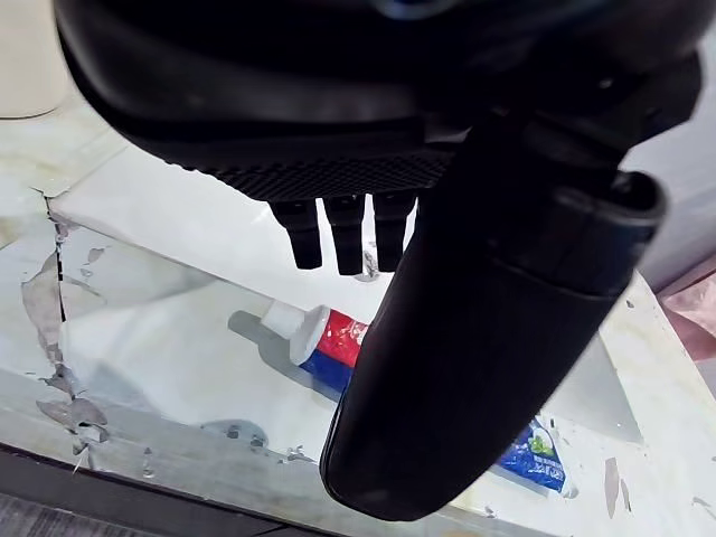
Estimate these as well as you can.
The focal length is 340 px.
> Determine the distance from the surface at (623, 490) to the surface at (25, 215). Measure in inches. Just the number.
20.2
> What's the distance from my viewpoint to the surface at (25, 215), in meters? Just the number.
0.207
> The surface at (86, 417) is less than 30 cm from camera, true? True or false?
True.
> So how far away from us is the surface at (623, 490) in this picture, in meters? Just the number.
0.312
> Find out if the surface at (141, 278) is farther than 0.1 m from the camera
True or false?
True.
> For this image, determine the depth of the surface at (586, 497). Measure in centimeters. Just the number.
28.6
